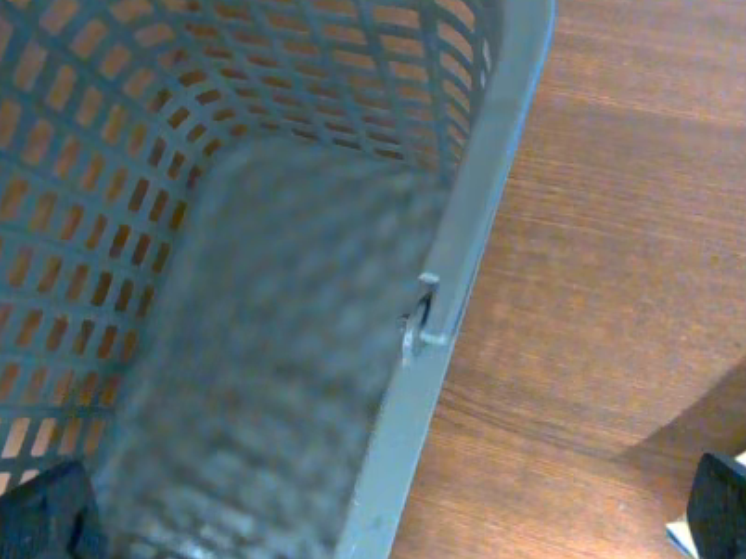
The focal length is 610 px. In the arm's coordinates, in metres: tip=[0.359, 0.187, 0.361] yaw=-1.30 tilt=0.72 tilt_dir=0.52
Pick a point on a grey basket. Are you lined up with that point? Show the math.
Grey basket: at (266, 221)
Spot straight below the gripper: (500, 439)
Gap right in the picture ≈ -0.183 m
Gap up in the picture ≈ 0.171 m
Picture right, in the arm's axes = (cos(yaw), sin(yaw)) = (cos(-1.30), sin(-1.30)) = (0.267, -0.964)
Picture up, in the arm's axes = (-sin(yaw), cos(yaw)) = (0.964, 0.267)
Move = gap right · picture right + gap up · picture up = -0.183 · (0.267, -0.964) + 0.171 · (0.964, 0.267) = (0.116, 0.222) m
New position = tip + move = (0.359, 0.187) + (0.116, 0.222) = (0.475, 0.409) m
Length of the move = √(0.116² + 0.222²) = 0.250 m
Lined up (within 0.02 m)? 0.250 ≥ 0.02, so no
